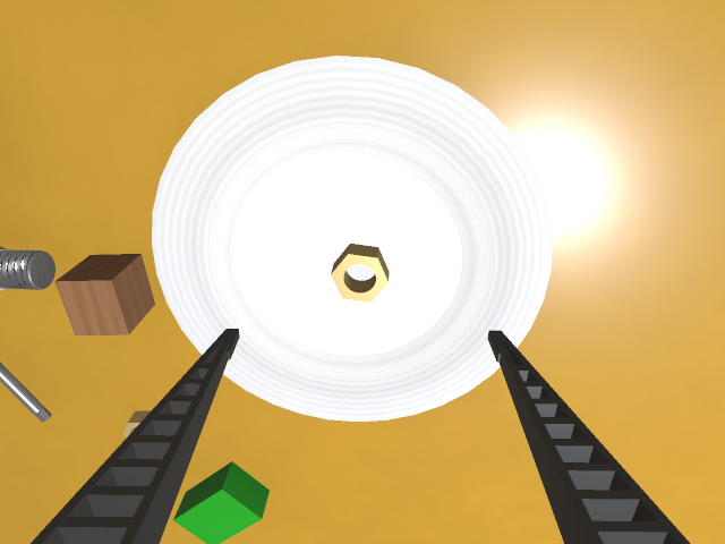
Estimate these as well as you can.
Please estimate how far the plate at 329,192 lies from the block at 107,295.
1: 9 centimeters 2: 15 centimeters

2: 15 centimeters

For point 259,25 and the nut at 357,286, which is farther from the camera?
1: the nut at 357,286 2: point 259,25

1: the nut at 357,286

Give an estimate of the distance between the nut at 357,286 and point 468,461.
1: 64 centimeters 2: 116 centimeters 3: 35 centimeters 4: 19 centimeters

4: 19 centimeters

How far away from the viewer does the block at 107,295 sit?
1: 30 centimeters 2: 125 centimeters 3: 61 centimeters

1: 30 centimeters

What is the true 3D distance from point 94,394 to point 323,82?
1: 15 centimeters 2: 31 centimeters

2: 31 centimeters

